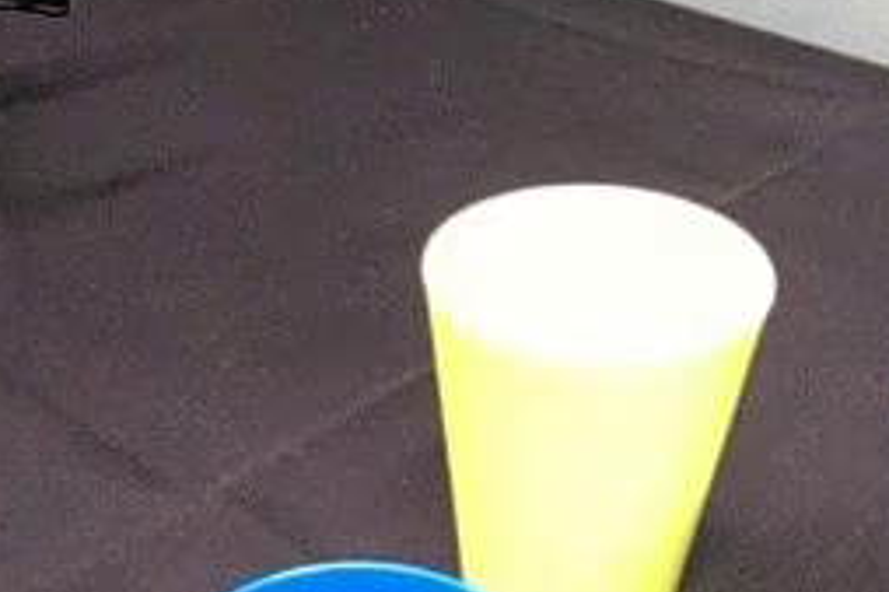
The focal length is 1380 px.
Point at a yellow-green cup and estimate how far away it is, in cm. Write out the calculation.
Pixel: (600, 313)
Endpoints: (438, 366), (720, 460)
Span in pixels = sqrt((720 - 438)**2 + (460 - 366)**2) = 297 px
True span ~ 5.5 cm
Depth = focal length * true span / span in pixels = 1380 * 5.5 / 297 = 25.6 cm
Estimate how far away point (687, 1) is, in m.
0.90
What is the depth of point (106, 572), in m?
0.32
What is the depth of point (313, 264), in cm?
42.3
